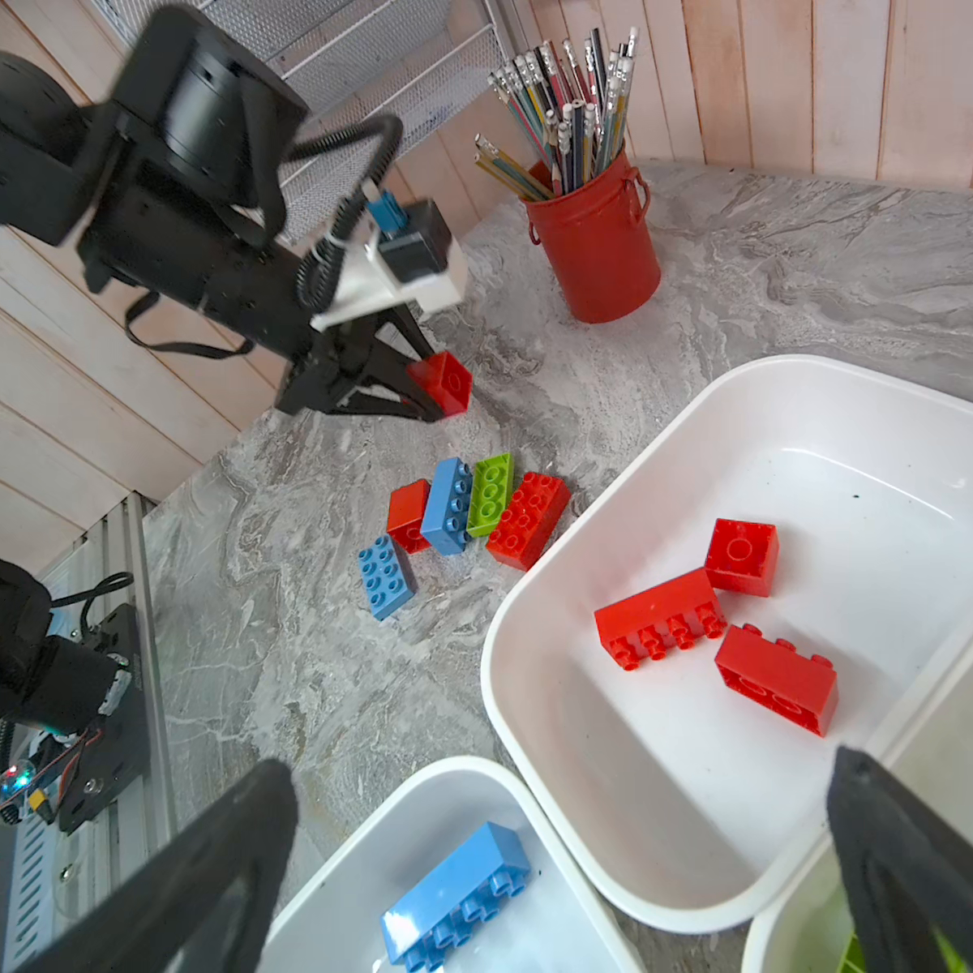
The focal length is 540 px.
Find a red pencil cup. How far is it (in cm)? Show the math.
Position in the image: (588, 228)
Edges: (577, 190), (639, 306)
Apparent span = sqrt((639 - 577)**2 + (306 - 190)**2) = 132 px
Actual span ~ 11.0 cm
Depth = focal length * actual span / apparent span = 540 * 11.0 / 132 = 45.0 cm
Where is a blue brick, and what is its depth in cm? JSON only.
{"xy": [486, 873], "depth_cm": 24.7}
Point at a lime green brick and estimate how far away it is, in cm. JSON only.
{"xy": [490, 471], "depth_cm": 43.1}
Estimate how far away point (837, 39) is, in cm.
45.0
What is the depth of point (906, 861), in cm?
7.4
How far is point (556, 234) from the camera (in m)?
0.451
